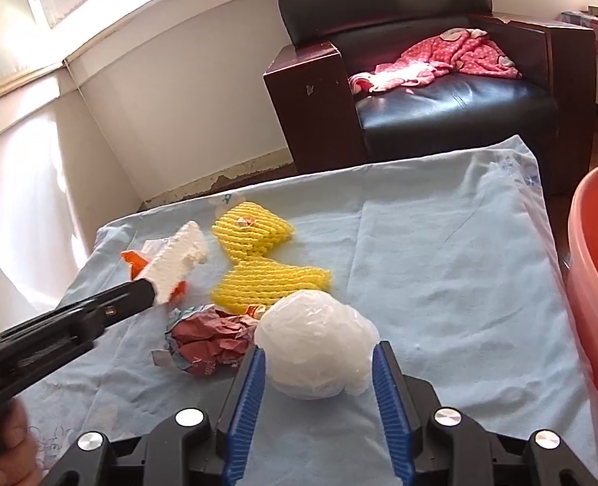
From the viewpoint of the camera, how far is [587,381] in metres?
0.112

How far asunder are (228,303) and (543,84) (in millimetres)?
960

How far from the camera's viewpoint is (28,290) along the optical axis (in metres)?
0.904

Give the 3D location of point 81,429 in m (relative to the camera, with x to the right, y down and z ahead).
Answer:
(-0.180, 0.147, 0.208)

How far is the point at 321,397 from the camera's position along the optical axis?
163 millimetres

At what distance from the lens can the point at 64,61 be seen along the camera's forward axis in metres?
1.138

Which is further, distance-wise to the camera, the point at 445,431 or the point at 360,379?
the point at 360,379

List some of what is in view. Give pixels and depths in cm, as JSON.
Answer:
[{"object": "crumpled white plastic bag", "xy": [314, 343], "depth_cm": 15.6}, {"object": "black armchair", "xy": [456, 112], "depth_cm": 72.9}, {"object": "crumpled red paper wad", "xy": [211, 338], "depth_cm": 20.8}, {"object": "pink bucket", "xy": [596, 243], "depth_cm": 18.8}]

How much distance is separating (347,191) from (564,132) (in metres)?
0.824

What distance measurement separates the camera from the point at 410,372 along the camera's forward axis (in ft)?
0.564

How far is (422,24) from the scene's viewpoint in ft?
3.246

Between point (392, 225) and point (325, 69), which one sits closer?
point (392, 225)

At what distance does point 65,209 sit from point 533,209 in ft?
4.877

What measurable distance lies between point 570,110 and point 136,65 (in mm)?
1614

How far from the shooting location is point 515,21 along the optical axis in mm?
694

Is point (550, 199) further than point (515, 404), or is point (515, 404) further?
point (550, 199)

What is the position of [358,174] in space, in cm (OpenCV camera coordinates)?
(5.6, -6.6, 32.0)

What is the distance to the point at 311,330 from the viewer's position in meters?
0.158
